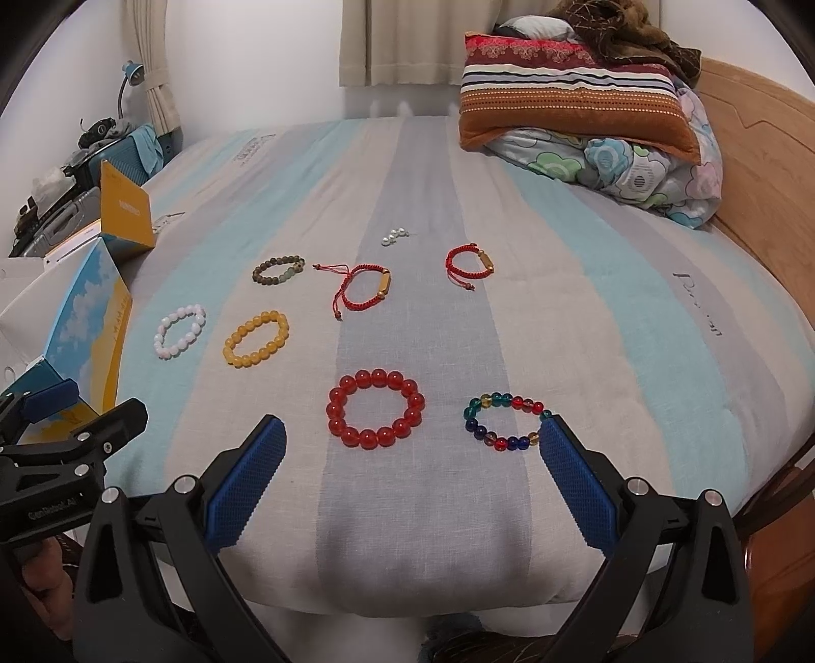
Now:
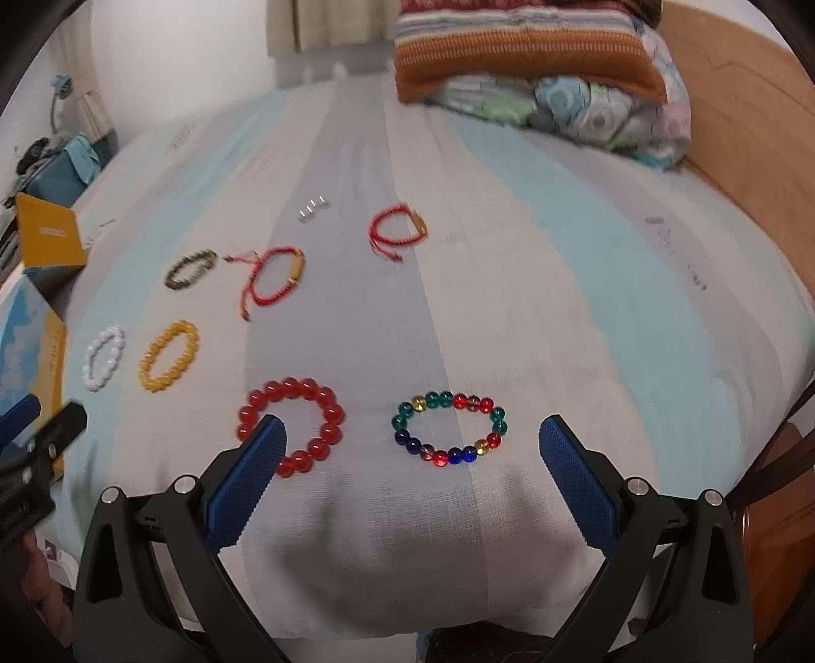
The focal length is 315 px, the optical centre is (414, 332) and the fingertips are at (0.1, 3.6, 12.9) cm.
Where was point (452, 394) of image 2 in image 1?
[512, 396]
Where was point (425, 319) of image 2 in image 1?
[492, 337]
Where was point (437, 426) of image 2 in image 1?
[499, 420]
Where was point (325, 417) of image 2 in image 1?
[408, 403]
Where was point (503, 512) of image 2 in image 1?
[548, 491]
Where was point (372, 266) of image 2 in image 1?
[449, 291]
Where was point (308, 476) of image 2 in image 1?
[390, 449]
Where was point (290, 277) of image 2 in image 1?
[379, 290]
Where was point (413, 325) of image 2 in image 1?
[483, 340]
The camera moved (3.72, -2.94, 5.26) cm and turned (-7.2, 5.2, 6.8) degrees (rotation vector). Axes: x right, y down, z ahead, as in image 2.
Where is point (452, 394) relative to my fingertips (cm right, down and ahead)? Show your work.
Match in image 1: (512, 396)
Lens distortion: small
With the camera's turn undone = (512, 396) rotated by (7.2, -5.2, -6.8) degrees = (485, 345)
Disparity in y = 345 - 394 = -49 px
Pixels from centre = 345 - 332 = 13 px
Depth = (focal length * move down - pixels from centre * move ahead) / disparity = (315 * (-2.94) - 13 * 5.26) / (-49) = (-926.1 - 68.38) / (-49) = -994.48 / (-49) = 20.3 cm
Right of the camera = (x - centre x) * depth / focal length = (452 - 414) * 20.3 / 315 = 2.4 cm
Down from the camera = (y - centre y) * depth / focal length = (394 - 332) * 20.3 / 315 = 4.0 cm
Offset = (right, down, depth) - fingertips = (2.4, 4.0, 20.3) - (0.1, 3.6, 12.9) = (2.3, 0.4, 7.4) cm
Would the fingertips close on that exact spot? no
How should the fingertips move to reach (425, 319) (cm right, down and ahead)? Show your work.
Match in image 1: (492, 337)
Lens distortion: too large to triangulate
Depth by eye: about 24.2 cm
Right of the camera = (x - centre x) * depth / focal length = (425 - 414) * 24.2 / 315 = 0.8 cm
Down from the camera = (y - centre y) * depth / focal length = (319 - 332) * 24.2 / 315 = -1.0 cm
Offset = (right, down, depth) - fingertips = (0.8, -1.0, 24.2) - (0.1, 3.6, 12.9) = (0.7, -4.6, 11.3) cm
Would the fingertips close on that exact spot? no
